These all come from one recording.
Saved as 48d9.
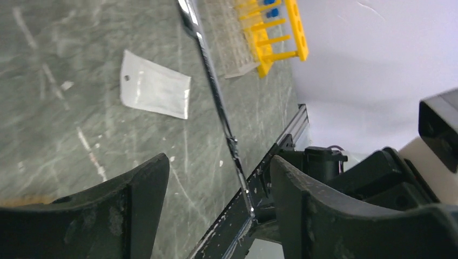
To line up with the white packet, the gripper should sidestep left.
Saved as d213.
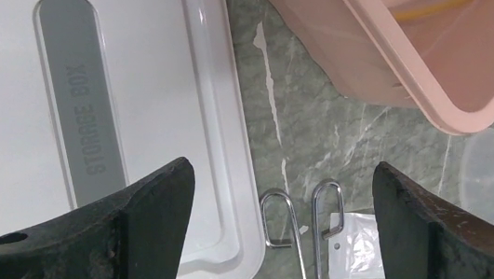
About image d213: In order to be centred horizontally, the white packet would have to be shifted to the left.
